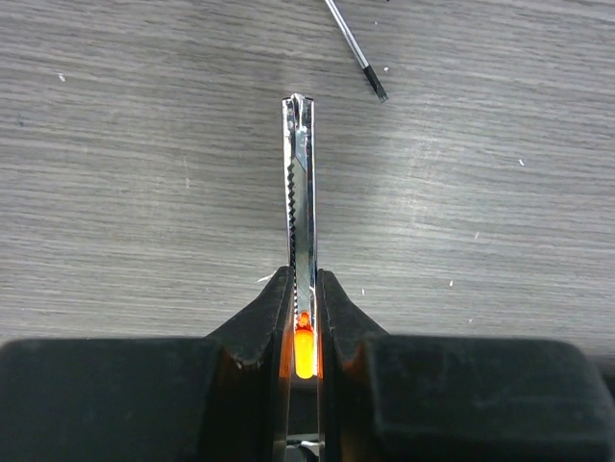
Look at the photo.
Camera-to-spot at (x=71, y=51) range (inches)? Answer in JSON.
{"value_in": 5.1}
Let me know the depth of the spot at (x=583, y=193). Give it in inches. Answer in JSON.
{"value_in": 6.4}
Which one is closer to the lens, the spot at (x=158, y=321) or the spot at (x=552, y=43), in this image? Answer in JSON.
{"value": "spot at (x=552, y=43)"}
